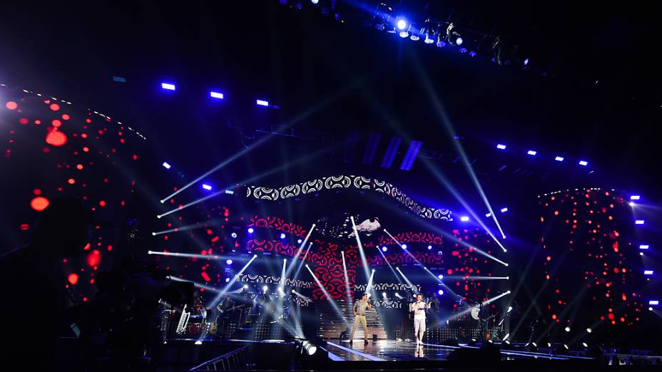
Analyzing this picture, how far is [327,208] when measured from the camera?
548 inches

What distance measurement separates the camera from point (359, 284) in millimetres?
15906

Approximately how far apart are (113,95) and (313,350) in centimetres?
716

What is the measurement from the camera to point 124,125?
770cm

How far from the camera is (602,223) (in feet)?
38.4

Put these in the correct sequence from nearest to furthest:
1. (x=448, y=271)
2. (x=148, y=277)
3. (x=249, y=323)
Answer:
1. (x=148, y=277)
2. (x=249, y=323)
3. (x=448, y=271)

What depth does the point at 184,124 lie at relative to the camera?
9.30m

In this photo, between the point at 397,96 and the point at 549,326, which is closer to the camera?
the point at 397,96

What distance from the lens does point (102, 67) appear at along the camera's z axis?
20.7 ft

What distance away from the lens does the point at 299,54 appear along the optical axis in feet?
21.9

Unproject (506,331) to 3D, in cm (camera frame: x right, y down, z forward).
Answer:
(725, 604, 1236)

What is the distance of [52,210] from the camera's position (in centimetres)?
161

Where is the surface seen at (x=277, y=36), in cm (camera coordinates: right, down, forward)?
(-114, -318, 634)

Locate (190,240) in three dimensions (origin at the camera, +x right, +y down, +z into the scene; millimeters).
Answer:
(-5613, 2185, 11953)

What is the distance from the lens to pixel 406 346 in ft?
29.5

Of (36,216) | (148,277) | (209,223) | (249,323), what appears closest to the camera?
(148,277)

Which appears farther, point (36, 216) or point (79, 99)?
point (79, 99)

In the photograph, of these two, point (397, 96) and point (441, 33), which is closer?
point (441, 33)

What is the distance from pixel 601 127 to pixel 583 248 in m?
5.80

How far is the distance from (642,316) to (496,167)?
6.98 metres

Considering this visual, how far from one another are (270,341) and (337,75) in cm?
778

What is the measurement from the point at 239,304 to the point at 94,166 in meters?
6.87

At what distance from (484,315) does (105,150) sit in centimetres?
1387
